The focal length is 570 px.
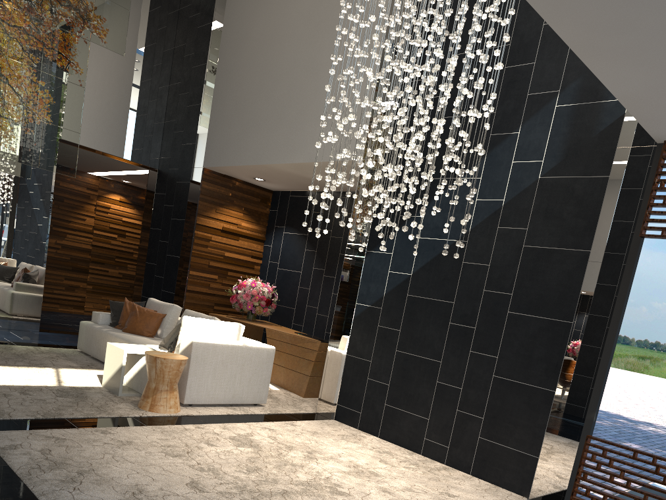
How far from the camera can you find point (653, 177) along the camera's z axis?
425cm

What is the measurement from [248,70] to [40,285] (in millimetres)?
4277

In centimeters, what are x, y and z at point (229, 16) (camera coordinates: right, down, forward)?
(-143, -313, 883)

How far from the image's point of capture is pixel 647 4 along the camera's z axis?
2.75m

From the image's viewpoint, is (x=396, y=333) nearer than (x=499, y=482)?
No

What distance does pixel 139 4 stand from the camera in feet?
31.2

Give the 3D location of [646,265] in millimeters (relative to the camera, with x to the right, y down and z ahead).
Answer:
(2256, 111, 4174)

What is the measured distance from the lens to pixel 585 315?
173 inches

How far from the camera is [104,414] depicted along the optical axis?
463 centimetres

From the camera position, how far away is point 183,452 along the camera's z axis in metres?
3.96

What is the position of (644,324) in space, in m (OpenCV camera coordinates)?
(2.24, 0.53, 4.08)

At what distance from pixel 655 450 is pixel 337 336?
10.9 ft

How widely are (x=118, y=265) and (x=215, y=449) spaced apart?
29.4 ft

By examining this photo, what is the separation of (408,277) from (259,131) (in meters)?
3.28

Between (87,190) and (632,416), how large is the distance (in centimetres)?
1085

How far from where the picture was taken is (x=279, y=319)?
8.98 meters

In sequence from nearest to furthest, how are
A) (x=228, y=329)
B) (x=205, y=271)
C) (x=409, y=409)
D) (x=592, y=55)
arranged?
(x=592, y=55), (x=409, y=409), (x=228, y=329), (x=205, y=271)

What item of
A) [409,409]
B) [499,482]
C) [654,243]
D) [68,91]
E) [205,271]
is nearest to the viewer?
[654,243]

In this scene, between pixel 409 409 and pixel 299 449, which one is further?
pixel 409 409

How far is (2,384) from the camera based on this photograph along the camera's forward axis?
5019 mm

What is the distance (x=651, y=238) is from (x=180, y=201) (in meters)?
6.75

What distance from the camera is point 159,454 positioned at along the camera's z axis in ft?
12.6

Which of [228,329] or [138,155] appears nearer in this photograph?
[228,329]
